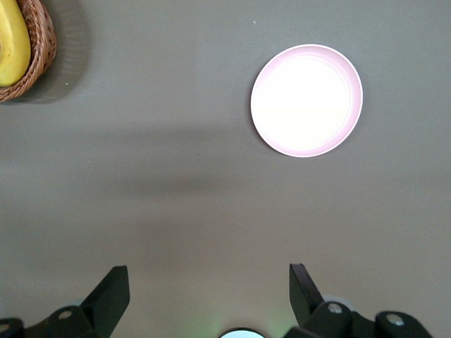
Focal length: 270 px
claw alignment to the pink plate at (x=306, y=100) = right by 15.9 cm; up by 14.7 cm
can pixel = not in this picture
